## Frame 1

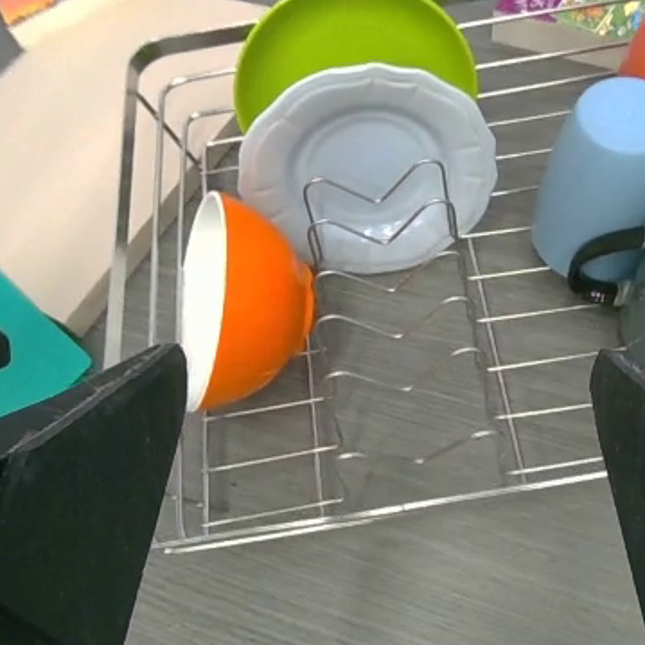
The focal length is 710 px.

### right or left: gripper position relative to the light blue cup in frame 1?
Left.

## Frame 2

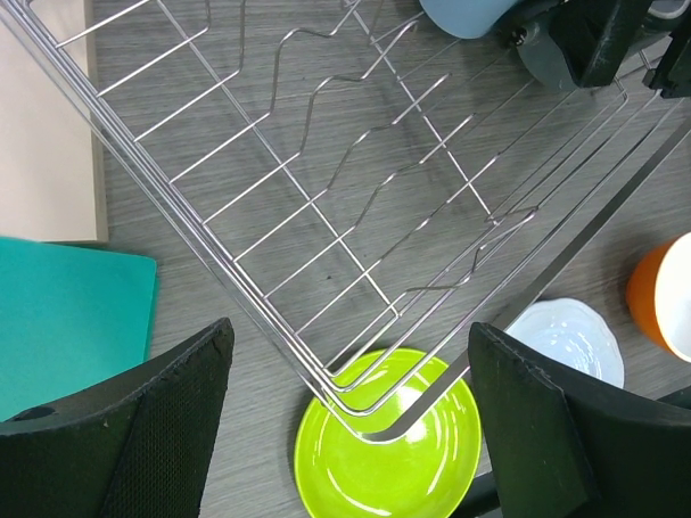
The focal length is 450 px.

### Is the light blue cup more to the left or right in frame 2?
Right.

